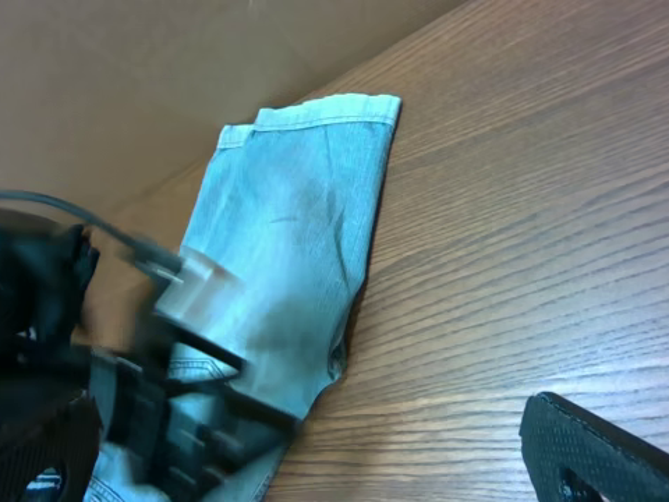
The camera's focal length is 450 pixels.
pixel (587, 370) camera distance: 29.7 centimetres
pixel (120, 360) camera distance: 25.7 centimetres
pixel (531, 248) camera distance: 34.4 centimetres
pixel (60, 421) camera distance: 7.8 centimetres
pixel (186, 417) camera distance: 23.9 centimetres
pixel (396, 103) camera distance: 46.4 centimetres
